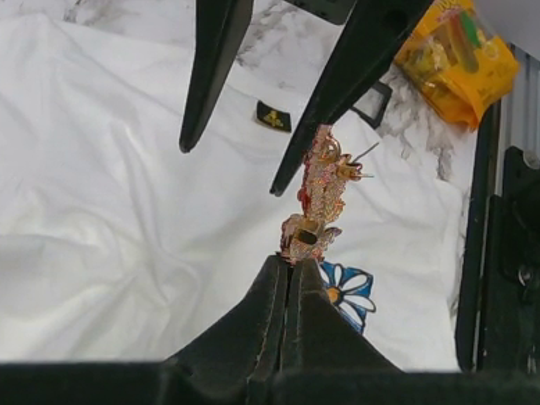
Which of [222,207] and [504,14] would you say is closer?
[222,207]

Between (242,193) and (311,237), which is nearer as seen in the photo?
(311,237)

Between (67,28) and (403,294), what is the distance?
398mm

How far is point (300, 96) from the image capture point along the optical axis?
23.31 inches

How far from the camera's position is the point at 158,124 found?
1.593 feet

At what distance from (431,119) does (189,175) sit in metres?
0.340

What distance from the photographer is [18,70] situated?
0.475 meters

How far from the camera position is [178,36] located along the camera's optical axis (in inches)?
22.33

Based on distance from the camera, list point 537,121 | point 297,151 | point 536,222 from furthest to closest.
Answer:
point 537,121, point 536,222, point 297,151

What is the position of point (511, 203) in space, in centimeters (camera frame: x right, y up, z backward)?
(29.2, -0.1, -63.3)

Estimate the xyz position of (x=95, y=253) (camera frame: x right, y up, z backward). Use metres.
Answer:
(-0.128, -0.037, -0.411)

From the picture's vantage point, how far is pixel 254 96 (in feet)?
1.857

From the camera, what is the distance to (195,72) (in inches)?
7.58

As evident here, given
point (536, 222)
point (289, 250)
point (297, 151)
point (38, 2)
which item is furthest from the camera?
point (536, 222)

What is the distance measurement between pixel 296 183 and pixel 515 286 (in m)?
0.281

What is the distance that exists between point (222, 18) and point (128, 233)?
0.907ft

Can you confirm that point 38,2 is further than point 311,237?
Yes

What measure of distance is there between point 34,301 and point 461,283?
40.7cm

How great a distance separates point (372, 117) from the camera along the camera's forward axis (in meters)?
0.619

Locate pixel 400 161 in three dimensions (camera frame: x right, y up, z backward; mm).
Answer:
(148, 46, -604)

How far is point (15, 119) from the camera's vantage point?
45.0 centimetres

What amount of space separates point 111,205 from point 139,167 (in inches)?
1.77

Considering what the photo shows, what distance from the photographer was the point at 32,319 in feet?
1.277
